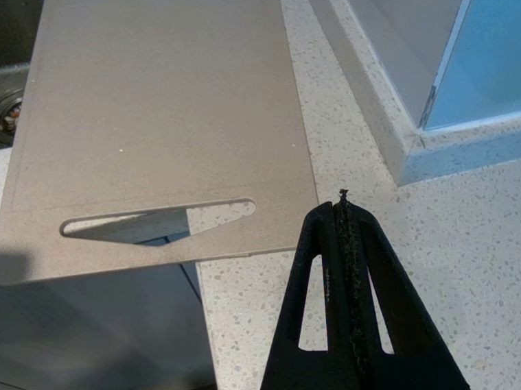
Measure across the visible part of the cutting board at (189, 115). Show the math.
Physical size ≈ 25.6 cm
Edge pixels: (16, 136), (298, 102)
Size in pixels = √((298 - 16)² + (136 - 102)²) = 284 px
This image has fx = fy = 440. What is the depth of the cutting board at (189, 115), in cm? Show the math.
Distance = focal length · physical size / size in pixels = 440 · 25.6 / 284 = 39.7 cm
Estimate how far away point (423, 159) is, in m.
0.345
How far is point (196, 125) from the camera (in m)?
0.399
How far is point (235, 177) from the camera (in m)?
0.374
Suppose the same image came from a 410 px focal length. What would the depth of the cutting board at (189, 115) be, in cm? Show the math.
Distance = focal length · physical size / size in pixels = 410 · 25.6 / 284 = 37.0 cm
